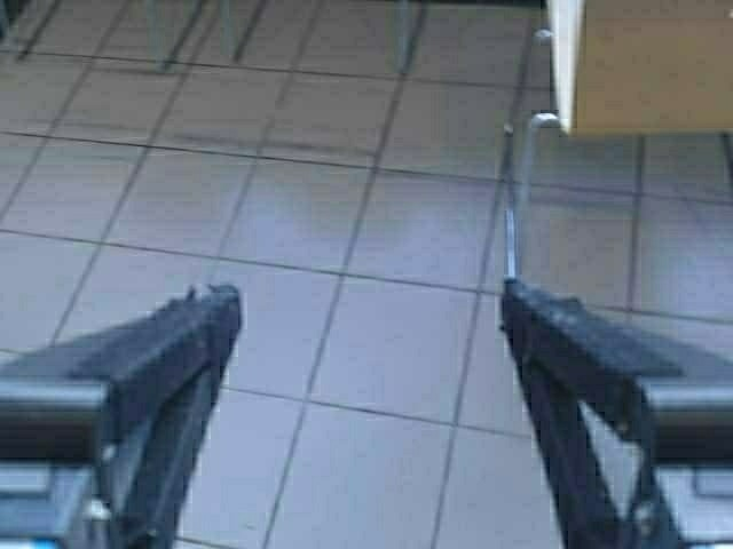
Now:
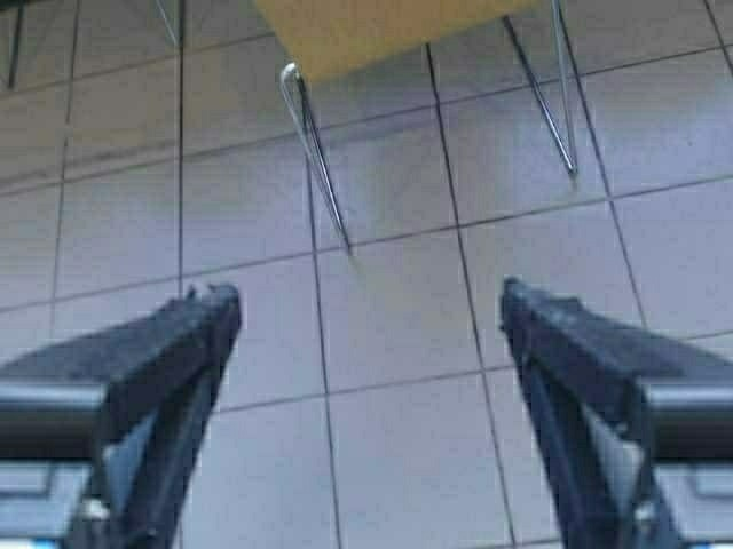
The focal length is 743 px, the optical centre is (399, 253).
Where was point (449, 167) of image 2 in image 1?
[630, 255]
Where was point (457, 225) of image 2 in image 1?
[625, 312]
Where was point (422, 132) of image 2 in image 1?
[614, 214]
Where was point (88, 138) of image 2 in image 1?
[294, 126]
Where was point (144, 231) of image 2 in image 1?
[323, 225]
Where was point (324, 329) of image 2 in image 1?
[471, 369]
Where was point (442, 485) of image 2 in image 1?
out of view
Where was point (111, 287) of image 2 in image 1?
[278, 266]
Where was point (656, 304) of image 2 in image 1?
out of view
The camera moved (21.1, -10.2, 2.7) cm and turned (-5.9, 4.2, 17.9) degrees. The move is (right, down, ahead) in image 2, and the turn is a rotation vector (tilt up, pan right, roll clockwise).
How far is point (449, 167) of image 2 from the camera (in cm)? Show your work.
In image 1: (630, 255)
Lens distortion: small
With the camera's turn undone = (630, 255) rotated by (5.9, -4.2, -17.9) degrees = (552, 118)
Shift in x = 552 − 449 = 103 px
Pixels from centre = 552 − 399 = 153 px
Depth = (focal length × move right − pixels from centre × move ahead) ÷ shift = (743 × 21.1 − 153 × 2.7) ÷ 103 = (15677.3 − 413.1) ÷ 103 = 15264.2 ÷ 103 = 148.2 cm
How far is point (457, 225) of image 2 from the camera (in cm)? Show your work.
In image 1: (625, 312)
Lens distortion: small
With the camera's turn undone = (625, 312) rotated by (5.9, -4.2, -17.9) degrees = (563, 174)
Shift in x = 563 − 457 = 106 px
Pixels from centre = 563 − 399 = 164 px
Depth = (focal length × move right − pixels from centre × move ahead) ÷ shift = (743 × 21.1 − 164 × 2.7) ÷ 106 = (15677.3 − 442.8) ÷ 106 = 15234.5 ÷ 106 = 143.7 cm
